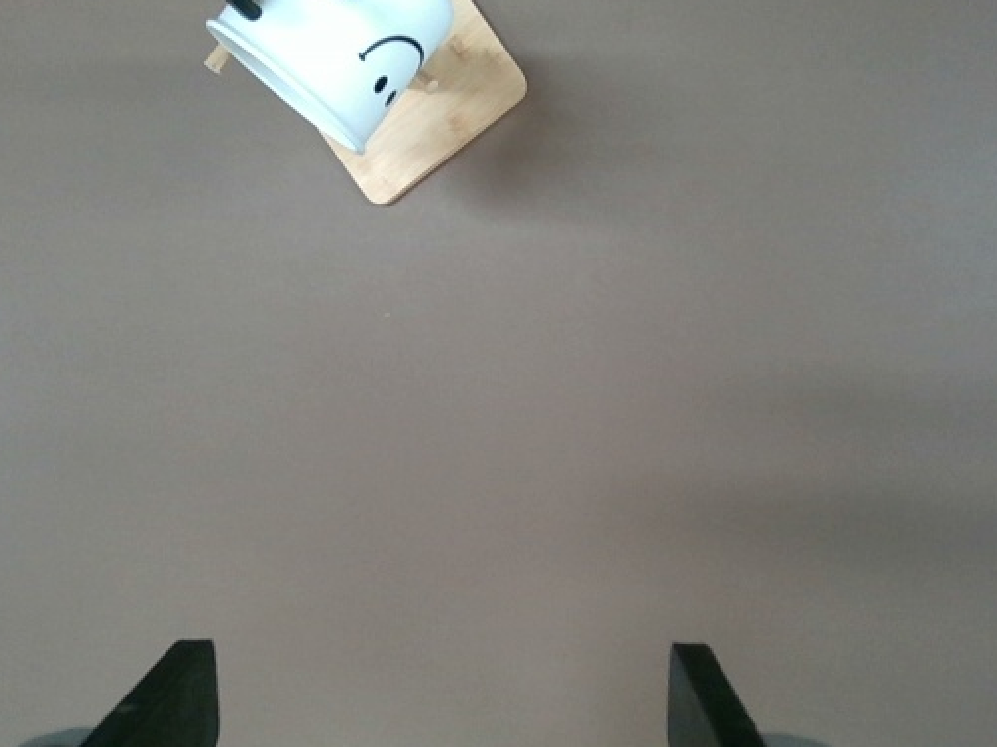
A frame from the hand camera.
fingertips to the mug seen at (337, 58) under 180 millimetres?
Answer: no
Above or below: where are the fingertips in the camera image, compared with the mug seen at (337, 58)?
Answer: below
